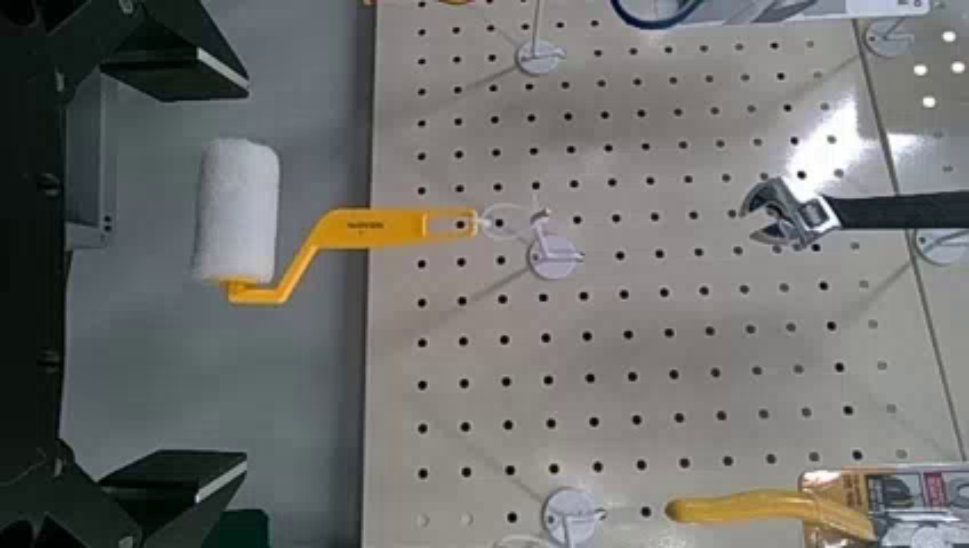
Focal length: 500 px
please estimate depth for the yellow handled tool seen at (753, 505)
That's 237 millimetres.

